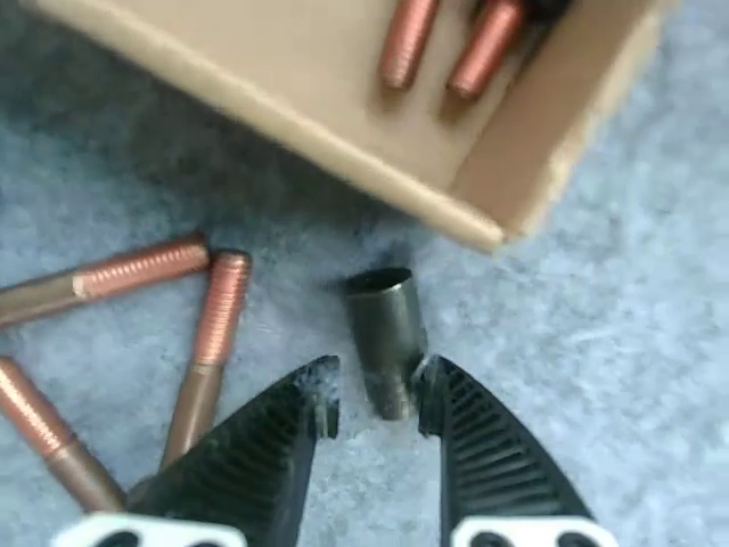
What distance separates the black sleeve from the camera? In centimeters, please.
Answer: approx. 11.8 centimetres
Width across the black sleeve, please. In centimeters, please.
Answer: approx. 1.7 centimetres
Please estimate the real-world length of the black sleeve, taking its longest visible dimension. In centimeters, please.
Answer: approx. 3.6 centimetres
